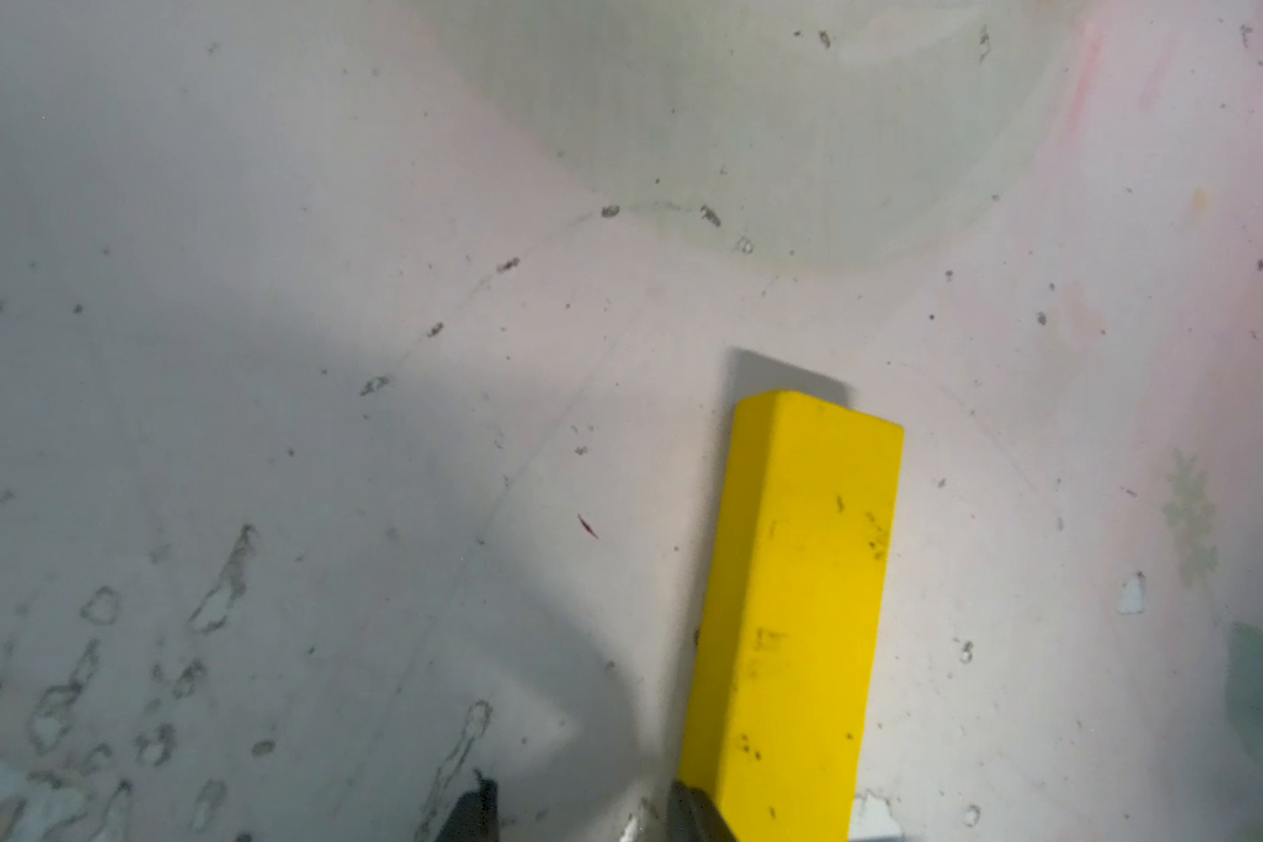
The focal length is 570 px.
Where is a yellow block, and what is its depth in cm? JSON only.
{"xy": [812, 469], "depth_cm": 10.1}
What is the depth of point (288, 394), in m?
0.09
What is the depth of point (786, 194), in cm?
11.5
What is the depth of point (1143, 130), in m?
0.15
